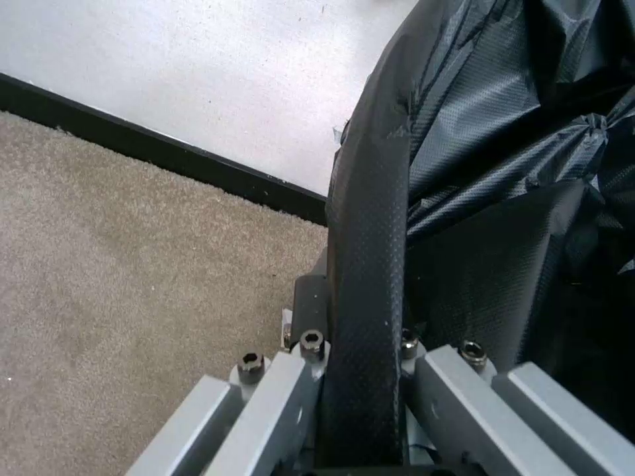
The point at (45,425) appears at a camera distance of 36.3 centimeters.
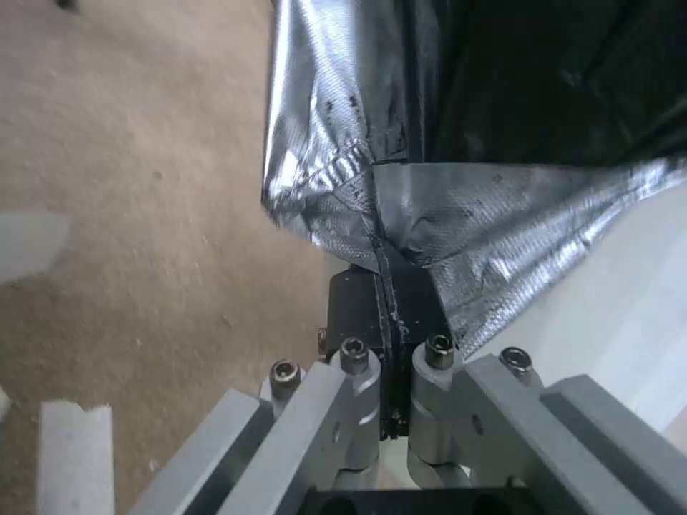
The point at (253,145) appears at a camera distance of 69.5 centimeters.
